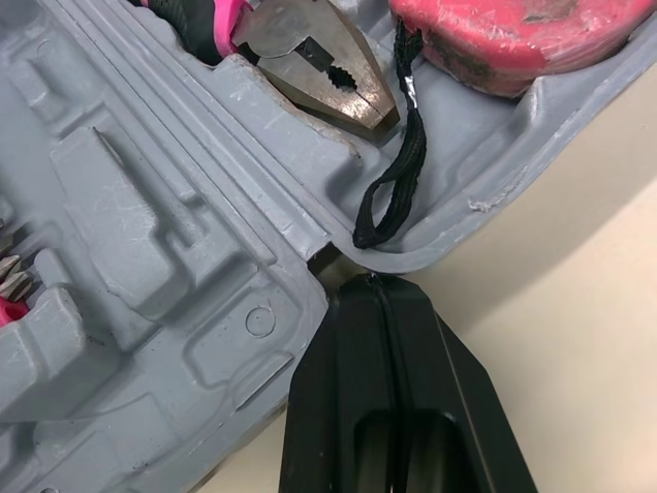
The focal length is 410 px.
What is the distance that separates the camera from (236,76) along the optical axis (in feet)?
0.37

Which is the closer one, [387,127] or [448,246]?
[448,246]

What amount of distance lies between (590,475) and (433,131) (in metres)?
0.09

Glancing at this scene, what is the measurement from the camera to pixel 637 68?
84 millimetres

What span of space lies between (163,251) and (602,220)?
0.12 m

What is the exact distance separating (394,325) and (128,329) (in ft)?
0.26

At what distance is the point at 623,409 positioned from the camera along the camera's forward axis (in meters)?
0.09

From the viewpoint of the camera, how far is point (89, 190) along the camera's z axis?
0.382 ft

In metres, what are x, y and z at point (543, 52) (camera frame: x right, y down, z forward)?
(0.047, -0.043, 0.088)

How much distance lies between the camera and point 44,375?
0.10 m

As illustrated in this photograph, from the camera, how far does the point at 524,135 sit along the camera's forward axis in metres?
0.09

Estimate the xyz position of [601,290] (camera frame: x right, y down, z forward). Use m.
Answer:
(0.069, 0.011, 0.100)

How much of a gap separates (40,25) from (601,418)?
23.1 cm

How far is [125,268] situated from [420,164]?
8.1cm

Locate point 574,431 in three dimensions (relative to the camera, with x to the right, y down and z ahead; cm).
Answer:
(5.8, 4.3, 9.3)

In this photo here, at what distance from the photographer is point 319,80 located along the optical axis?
4.22 inches

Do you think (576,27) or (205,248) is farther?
(205,248)

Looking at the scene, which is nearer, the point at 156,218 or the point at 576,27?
the point at 576,27

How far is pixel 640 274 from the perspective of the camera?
0.326ft

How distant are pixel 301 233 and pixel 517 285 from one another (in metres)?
0.06

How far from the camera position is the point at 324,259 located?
93 mm
